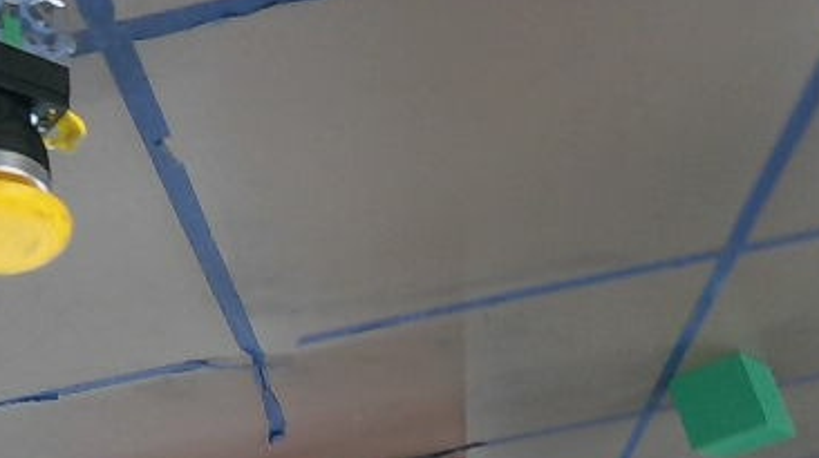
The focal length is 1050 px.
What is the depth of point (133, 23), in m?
0.303
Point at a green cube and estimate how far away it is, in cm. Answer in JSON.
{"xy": [726, 401], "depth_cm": 63.5}
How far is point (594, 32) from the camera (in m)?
0.337
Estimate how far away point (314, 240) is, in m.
0.433
